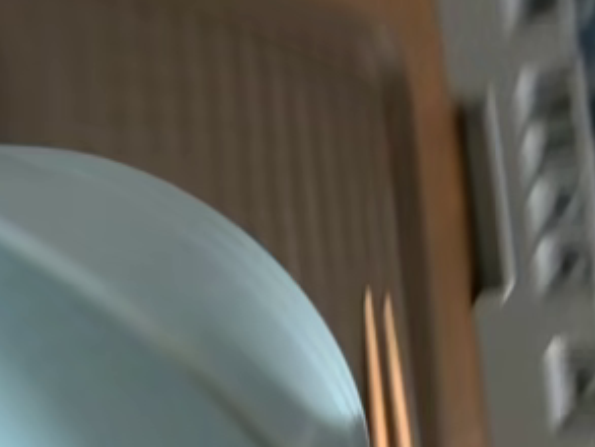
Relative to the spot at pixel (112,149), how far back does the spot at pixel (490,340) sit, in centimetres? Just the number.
15.8

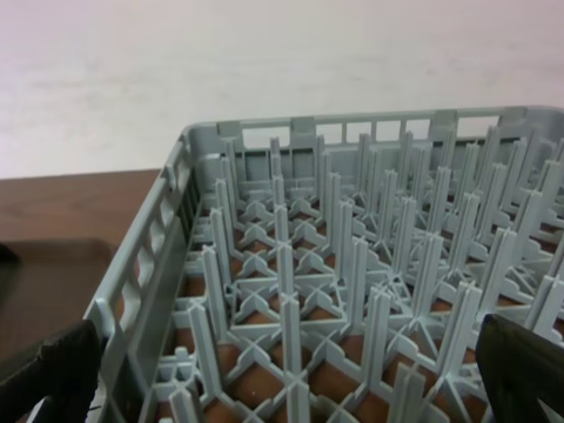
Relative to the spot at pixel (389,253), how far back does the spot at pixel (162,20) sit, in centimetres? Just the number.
12.5

